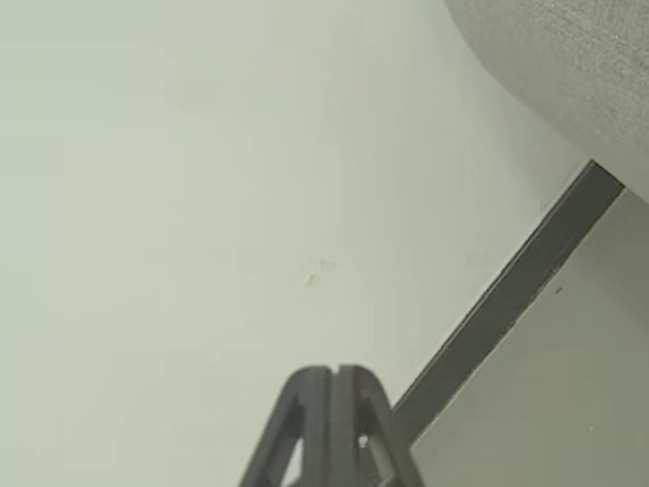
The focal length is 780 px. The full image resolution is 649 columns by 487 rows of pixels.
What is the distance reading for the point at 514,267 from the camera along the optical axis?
0.750 metres

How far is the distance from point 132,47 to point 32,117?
0.092 metres

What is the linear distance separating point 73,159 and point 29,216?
0.062 metres

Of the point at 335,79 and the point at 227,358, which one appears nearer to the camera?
the point at 335,79

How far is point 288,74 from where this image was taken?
2.030ft

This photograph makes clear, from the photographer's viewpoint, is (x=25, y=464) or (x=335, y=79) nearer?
(x=335, y=79)

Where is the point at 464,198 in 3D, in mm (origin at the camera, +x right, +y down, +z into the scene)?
(126, -40, 702)

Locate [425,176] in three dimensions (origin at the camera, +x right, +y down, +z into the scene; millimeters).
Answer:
(88, -58, 685)

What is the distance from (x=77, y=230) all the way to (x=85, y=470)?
0.905 ft

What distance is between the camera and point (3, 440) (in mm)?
739

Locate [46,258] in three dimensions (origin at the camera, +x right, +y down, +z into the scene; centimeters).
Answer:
(-23.1, 1.3, 65.6)

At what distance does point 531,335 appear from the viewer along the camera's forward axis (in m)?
0.763

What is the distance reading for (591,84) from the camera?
1.052 ft

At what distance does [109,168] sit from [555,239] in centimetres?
41.0

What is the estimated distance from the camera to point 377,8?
607mm

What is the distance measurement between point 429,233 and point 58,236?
0.321 meters

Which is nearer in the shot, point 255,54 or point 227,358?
point 255,54

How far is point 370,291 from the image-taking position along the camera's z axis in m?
0.734

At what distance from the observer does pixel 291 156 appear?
65.2 cm

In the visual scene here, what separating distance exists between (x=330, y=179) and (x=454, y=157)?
11.0 cm

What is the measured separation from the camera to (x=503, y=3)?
1.289 feet
